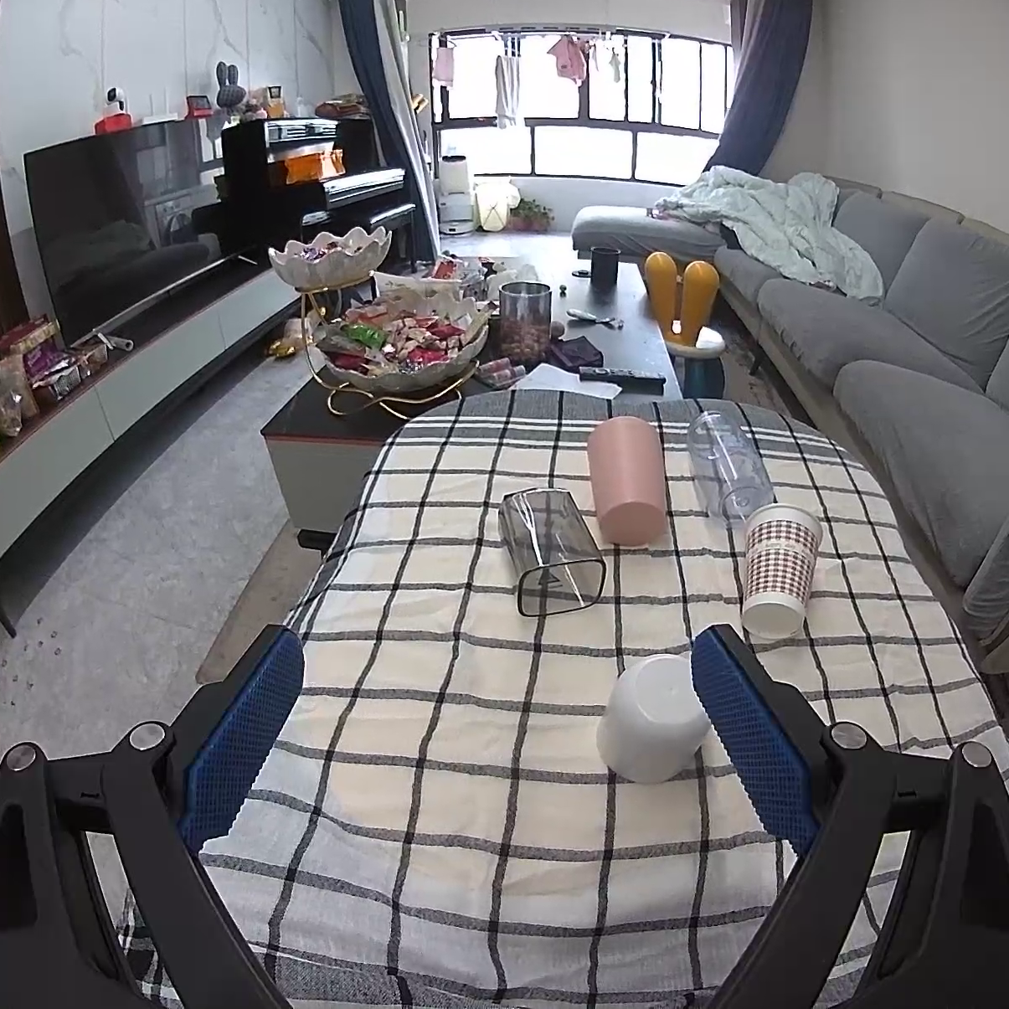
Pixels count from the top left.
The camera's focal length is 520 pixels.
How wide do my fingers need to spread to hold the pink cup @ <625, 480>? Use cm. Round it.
7 cm
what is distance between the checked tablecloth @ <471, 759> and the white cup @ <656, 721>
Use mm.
123 mm
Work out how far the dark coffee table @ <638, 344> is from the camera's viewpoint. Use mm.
1049 mm
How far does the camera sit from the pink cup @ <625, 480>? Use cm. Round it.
43 cm
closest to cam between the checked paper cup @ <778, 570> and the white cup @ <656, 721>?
the white cup
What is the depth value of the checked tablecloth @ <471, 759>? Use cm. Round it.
30 cm
